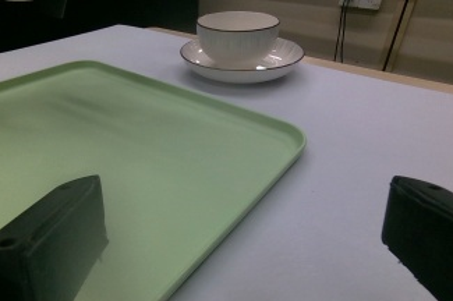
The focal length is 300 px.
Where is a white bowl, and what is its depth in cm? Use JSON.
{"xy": [236, 34], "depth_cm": 37.1}
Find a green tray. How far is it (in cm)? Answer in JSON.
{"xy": [187, 155], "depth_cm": 27.7}
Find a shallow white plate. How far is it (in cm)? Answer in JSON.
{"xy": [247, 73], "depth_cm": 37.8}
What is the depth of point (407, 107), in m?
0.356
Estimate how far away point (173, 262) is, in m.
0.189
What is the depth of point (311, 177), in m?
0.256
